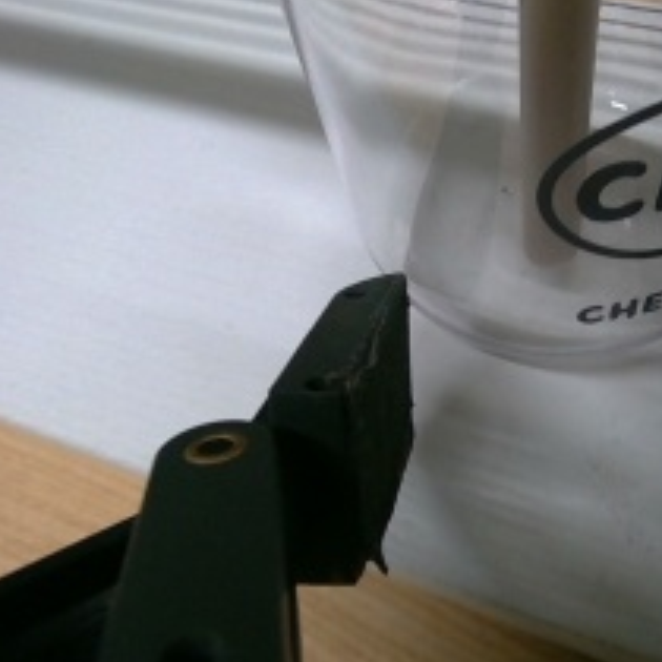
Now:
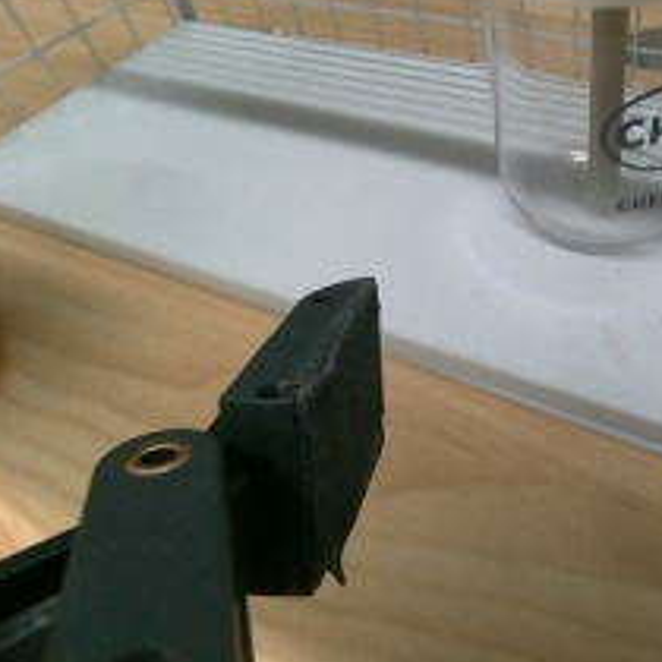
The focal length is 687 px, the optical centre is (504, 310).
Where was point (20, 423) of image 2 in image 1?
out of view
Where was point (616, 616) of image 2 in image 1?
out of view
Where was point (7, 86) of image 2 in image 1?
out of view
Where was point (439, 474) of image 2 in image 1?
out of view
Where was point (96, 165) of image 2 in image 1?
out of view
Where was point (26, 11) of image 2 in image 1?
out of view
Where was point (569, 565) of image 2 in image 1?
out of view
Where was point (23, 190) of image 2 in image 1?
out of view
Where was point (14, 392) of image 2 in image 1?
out of view
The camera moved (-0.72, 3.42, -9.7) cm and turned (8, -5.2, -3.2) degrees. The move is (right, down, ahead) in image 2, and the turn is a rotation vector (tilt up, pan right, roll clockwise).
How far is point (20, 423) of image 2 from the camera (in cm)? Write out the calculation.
Same point in image 1: out of view, so can't triangulate
Depth ≈ 21.7 cm
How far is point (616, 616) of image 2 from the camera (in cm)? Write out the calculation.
Same point in image 1: out of view, so can't triangulate
Depth ≈ 16.2 cm
